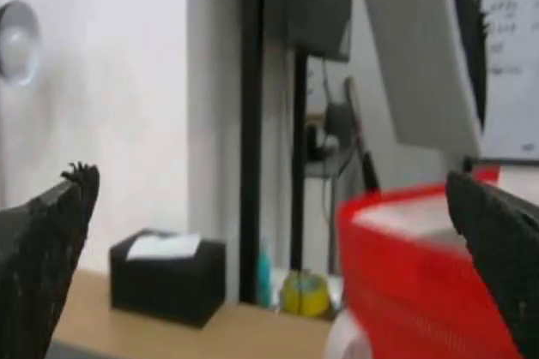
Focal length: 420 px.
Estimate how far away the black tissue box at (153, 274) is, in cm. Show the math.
Actual span ≈ 22.6 cm
Edge pixels: (110, 267), (224, 287)
Span in pixels = sqrt((224 - 110)^2 + (287 - 267)^2) = 116 px
Depth = focal length * actual span / span in pixels = 420 * 22.6 / 116 = 81.8 cm
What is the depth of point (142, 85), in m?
0.907
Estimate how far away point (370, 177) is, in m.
2.804
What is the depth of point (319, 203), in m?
1.949
